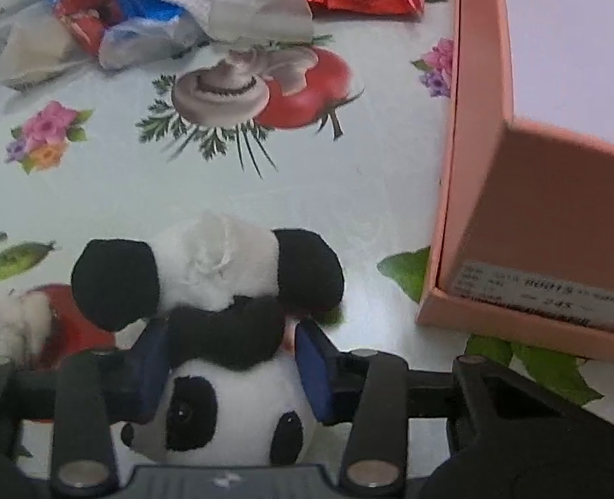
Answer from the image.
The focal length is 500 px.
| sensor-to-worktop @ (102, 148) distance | 25.8 cm |
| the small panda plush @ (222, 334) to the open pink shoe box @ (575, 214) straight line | 10.6 cm |
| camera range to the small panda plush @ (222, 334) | 14.8 cm |
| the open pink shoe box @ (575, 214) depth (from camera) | 11.2 cm |
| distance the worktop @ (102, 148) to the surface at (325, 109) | 12.7 cm |
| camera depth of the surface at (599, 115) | 24.2 cm |
